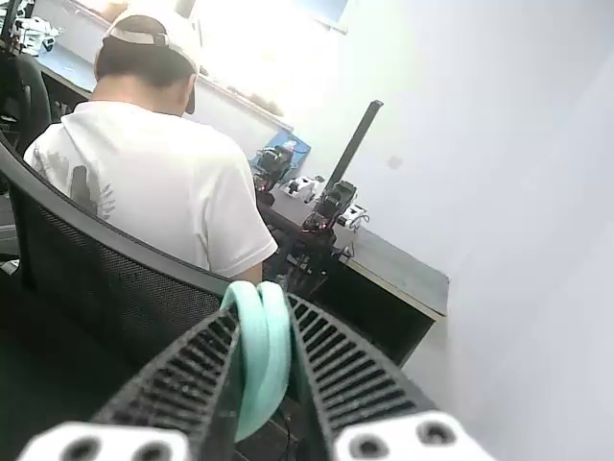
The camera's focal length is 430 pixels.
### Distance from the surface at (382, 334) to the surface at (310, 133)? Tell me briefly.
As the crow flies, the surface at (310, 133) to the surface at (382, 334) is 101.5 centimeters.

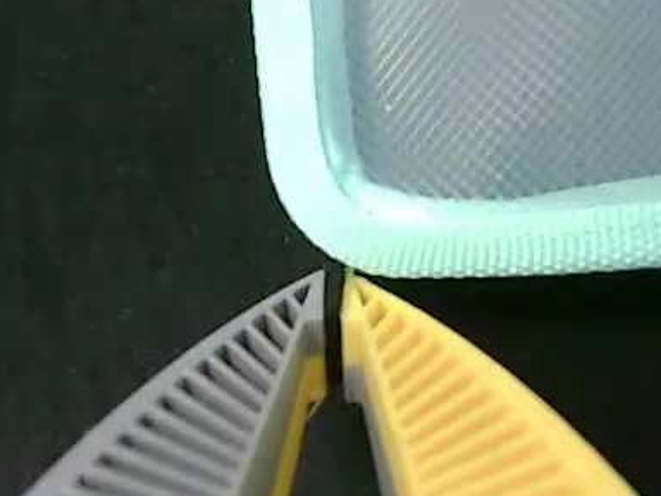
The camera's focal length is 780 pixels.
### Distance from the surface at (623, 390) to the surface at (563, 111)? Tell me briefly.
As the crow flies, the surface at (563, 111) to the surface at (623, 390) is 4.6 centimeters.

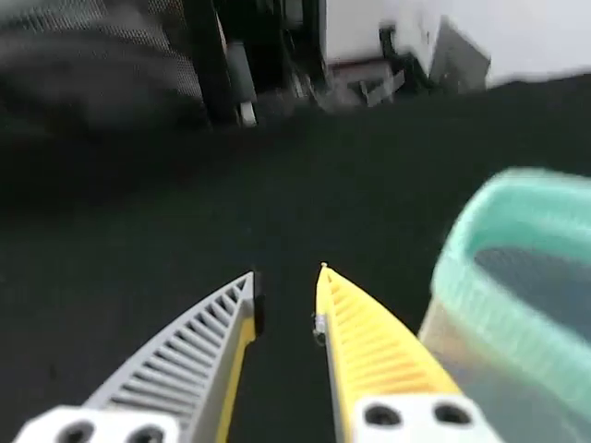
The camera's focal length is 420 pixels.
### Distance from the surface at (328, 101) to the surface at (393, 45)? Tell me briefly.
As the crow flies, the surface at (393, 45) to the surface at (328, 101) is 36.0 centimeters.

